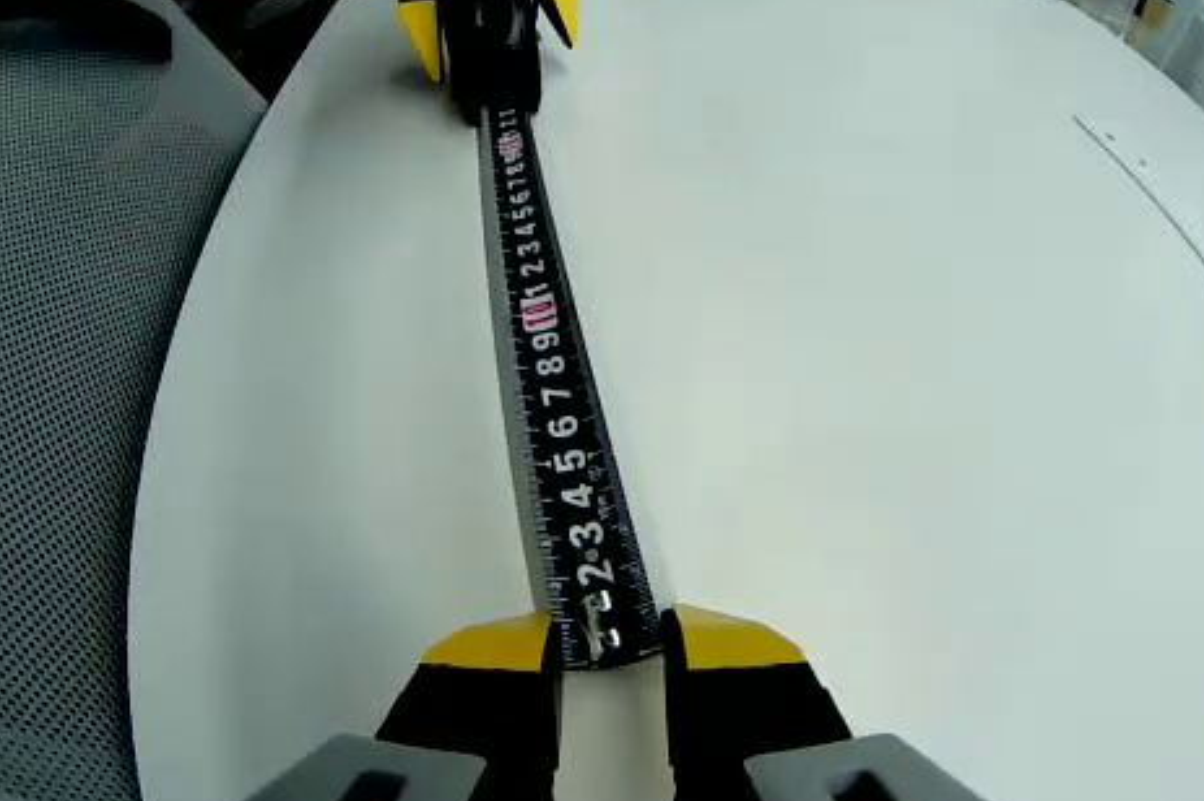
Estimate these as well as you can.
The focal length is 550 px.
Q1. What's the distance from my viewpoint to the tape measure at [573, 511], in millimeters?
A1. It's 129 millimeters away.

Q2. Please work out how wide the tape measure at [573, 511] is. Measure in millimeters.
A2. Approximately 25 millimeters.

